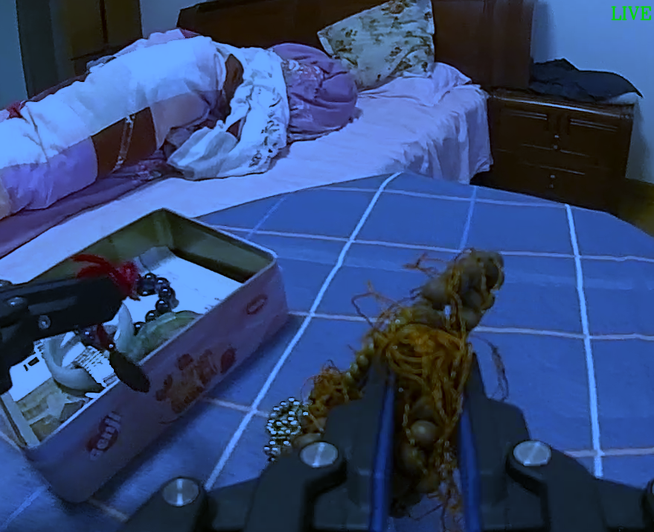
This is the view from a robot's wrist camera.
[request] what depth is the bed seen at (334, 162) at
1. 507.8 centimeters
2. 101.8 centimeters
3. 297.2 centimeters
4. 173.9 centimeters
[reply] 2. 101.8 centimeters
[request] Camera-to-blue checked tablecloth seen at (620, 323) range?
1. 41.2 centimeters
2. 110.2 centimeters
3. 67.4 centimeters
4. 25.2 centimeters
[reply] 4. 25.2 centimeters
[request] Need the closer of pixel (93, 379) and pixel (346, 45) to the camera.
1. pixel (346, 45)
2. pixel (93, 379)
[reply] 2. pixel (93, 379)
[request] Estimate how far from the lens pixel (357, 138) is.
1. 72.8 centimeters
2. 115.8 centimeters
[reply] 2. 115.8 centimeters
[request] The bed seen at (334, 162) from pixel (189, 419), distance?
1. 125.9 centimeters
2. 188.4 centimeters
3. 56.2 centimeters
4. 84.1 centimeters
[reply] 4. 84.1 centimeters
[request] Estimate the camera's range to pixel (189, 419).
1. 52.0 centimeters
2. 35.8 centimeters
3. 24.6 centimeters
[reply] 3. 24.6 centimeters
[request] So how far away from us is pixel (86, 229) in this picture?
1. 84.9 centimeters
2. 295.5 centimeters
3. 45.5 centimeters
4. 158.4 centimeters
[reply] 1. 84.9 centimeters
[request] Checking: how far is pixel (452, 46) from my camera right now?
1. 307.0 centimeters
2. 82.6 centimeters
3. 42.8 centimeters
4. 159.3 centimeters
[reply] 4. 159.3 centimeters
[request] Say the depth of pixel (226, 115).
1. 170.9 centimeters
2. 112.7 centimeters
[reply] 2. 112.7 centimeters
